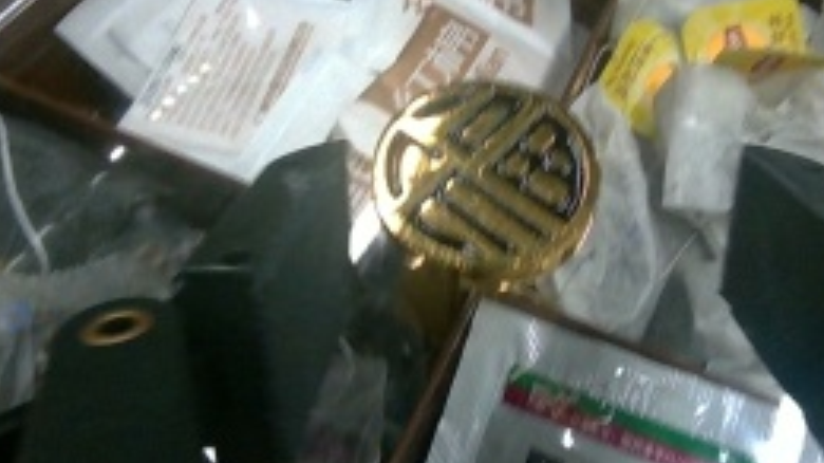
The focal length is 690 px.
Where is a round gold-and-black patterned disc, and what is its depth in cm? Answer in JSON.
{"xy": [486, 172], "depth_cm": 9.9}
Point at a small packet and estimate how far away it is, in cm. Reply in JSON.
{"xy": [644, 65], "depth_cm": 18.4}
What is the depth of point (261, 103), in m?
0.176
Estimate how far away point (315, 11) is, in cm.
19.5
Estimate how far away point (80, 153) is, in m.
0.150
